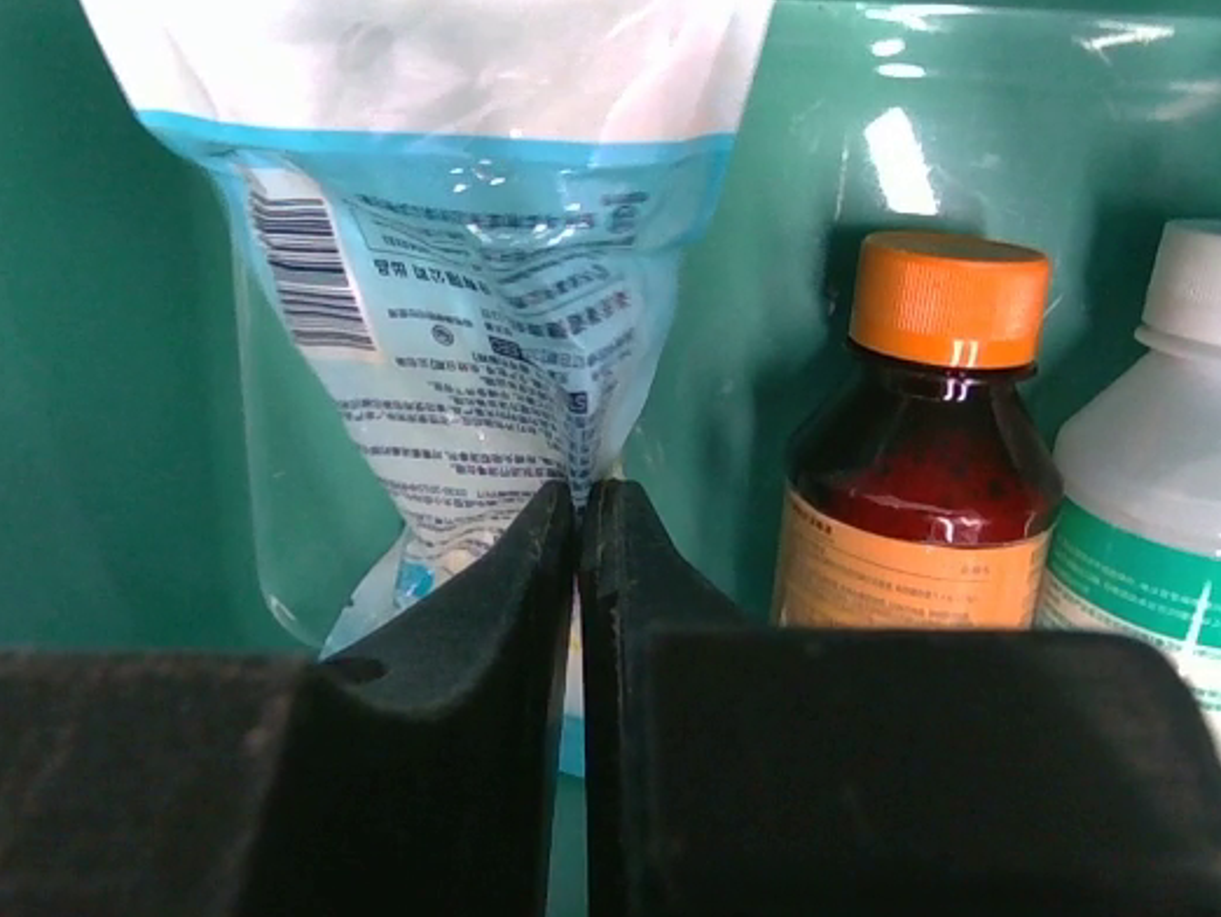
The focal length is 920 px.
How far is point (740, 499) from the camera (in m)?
0.184
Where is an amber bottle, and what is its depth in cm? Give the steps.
Pixel: (925, 480)
Endpoints: (807, 421), (1044, 448)
Size in the image = sqrt((1044 - 807)**2 + (448 - 421)**2) = 239 px
Physical size ~ 3.7 cm
Depth = focal length * physical size / size in the image = 920 * 3.7 / 239 = 14.2 cm
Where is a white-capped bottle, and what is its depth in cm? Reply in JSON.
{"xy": [1217, 550], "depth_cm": 13.1}
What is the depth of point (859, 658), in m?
0.033
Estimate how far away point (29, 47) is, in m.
0.126
